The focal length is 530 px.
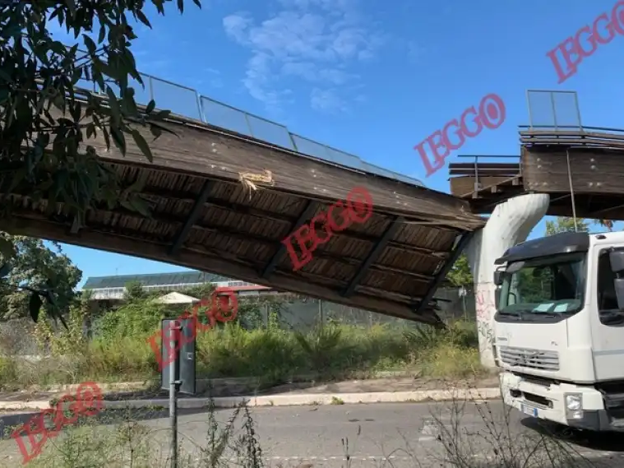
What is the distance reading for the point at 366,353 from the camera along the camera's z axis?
13.7 meters

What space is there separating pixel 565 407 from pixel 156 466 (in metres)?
4.30

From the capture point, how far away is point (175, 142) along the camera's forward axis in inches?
357

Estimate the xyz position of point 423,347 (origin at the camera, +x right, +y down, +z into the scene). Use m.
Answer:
(2.80, 2.84, 13.24)

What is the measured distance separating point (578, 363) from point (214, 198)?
7.18 meters

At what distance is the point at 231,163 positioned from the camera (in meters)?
9.61

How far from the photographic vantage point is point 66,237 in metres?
10.1

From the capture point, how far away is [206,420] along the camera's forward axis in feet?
30.4

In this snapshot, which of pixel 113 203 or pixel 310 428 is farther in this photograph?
pixel 310 428

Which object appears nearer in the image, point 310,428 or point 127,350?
point 310,428

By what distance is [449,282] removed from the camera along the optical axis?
43.9ft

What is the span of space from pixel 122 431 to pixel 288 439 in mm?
3224

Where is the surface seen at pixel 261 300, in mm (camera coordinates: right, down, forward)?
(-1905, 2485, 19711)

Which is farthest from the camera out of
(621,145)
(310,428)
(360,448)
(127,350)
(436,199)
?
(127,350)

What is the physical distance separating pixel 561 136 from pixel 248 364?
9030mm

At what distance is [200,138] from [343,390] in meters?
6.03

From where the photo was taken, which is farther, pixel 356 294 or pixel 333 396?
pixel 356 294

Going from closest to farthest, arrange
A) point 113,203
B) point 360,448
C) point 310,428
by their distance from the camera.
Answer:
point 113,203 → point 360,448 → point 310,428

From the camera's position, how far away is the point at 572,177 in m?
10.8

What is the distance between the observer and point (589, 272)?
5.97 m

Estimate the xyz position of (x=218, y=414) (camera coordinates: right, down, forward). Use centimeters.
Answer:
(-173, 333, 972)

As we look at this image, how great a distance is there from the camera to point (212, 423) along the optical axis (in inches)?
184

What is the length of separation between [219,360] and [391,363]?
14.8ft
